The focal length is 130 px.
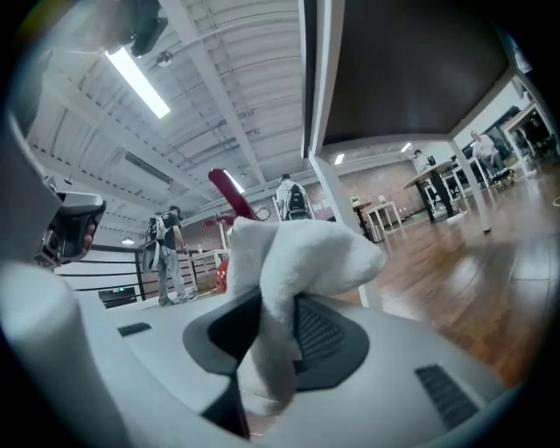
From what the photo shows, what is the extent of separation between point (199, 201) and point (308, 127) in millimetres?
5231

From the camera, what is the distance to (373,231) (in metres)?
2.085

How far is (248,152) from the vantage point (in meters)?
2.780

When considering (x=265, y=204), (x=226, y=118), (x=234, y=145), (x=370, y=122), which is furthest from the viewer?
(x=265, y=204)

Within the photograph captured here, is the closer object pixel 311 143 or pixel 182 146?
pixel 311 143

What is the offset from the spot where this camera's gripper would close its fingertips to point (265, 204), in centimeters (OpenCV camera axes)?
(-49.7, -68.0, 452.3)

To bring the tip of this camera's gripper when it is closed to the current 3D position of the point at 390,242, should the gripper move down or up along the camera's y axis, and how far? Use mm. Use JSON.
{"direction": "down", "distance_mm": 251}

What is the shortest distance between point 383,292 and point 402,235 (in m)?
1.824

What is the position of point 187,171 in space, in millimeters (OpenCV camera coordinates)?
(-2472, -1369, 2998)

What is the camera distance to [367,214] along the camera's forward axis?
4051mm

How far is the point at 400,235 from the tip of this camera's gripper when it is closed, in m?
2.576

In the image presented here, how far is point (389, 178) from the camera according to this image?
4122 mm

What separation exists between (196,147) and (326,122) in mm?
3245

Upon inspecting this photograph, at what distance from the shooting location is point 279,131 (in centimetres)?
278.0

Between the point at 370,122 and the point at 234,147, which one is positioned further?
the point at 234,147

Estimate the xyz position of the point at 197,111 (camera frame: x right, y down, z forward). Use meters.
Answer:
(-1.473, -1.976, 1.713)

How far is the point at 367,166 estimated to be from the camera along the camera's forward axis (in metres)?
4.288

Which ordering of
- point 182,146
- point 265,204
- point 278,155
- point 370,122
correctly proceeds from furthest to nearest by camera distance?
1. point 265,204
2. point 278,155
3. point 182,146
4. point 370,122

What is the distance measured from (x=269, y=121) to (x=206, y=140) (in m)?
1.427

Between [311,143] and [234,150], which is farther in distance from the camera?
[234,150]

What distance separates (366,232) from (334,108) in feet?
9.042

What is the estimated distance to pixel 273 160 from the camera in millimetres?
3772

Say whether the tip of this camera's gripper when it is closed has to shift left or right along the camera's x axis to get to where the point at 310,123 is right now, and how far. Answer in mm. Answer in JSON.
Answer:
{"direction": "right", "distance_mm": 102}

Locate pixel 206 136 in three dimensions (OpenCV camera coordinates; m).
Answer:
(-1.534, -1.812, 2.286)

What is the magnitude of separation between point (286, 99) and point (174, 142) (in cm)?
243.5

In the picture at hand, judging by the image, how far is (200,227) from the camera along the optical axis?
4696mm

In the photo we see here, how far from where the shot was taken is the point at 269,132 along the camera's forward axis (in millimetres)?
2731
